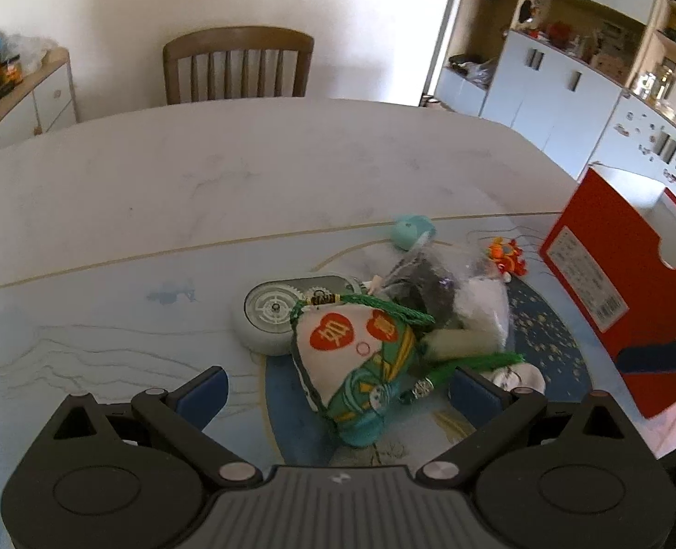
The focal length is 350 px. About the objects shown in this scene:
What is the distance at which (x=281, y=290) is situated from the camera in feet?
0.693

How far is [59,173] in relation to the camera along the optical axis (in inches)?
11.19

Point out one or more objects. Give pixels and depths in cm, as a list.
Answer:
- wooden chair (238, 38): 81.0 cm
- red toy (505, 253): 27.8 cm
- teal ball (410, 231): 26.3 cm
- grey wheel-shaped disc (274, 313): 19.7 cm

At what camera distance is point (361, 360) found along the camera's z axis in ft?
0.515

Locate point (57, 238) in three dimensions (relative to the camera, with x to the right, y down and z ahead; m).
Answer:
(-0.241, -0.033, 0.225)

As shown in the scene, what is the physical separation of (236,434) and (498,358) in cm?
16.0

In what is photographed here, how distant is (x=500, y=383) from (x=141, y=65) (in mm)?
1180

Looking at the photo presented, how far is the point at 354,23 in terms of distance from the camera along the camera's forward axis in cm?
95.0

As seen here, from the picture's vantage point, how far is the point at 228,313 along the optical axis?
0.210 m

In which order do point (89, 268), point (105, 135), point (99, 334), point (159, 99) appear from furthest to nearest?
point (159, 99)
point (105, 135)
point (89, 268)
point (99, 334)

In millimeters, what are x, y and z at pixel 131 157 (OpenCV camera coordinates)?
(-226, -131, 316)

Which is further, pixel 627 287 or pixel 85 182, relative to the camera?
pixel 85 182

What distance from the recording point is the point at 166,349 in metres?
0.185

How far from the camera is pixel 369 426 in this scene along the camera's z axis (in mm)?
148

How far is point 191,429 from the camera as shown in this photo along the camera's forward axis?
0.248ft

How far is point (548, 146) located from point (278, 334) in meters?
2.375

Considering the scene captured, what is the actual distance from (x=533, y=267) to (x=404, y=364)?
0.200m

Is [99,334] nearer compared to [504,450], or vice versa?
[504,450]
